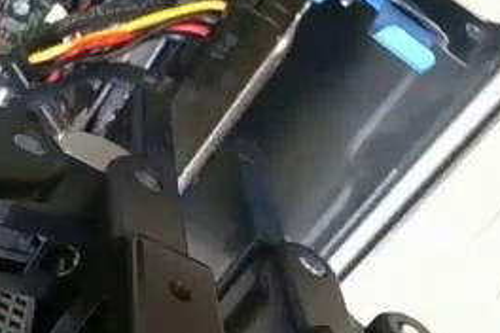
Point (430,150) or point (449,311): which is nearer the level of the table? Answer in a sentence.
The one that's lower is point (449,311).
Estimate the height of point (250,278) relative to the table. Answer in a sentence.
Measured up from the table, point (250,278) is at 22.3 cm.
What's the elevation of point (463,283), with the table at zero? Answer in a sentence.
Measured up from the table, point (463,283) is at 0.0 cm.
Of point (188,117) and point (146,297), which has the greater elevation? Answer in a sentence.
The one that's higher is point (146,297).
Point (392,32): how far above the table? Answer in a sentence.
Point (392,32) is 15.5 cm above the table.
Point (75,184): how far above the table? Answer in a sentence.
Relative to the table, the height of point (75,184) is 22.7 cm.
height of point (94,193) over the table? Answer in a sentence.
Point (94,193) is 22.6 cm above the table.
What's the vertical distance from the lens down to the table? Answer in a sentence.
The camera is 32.3 cm above the table.
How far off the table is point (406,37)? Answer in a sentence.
Relative to the table, the height of point (406,37) is 15.5 cm.
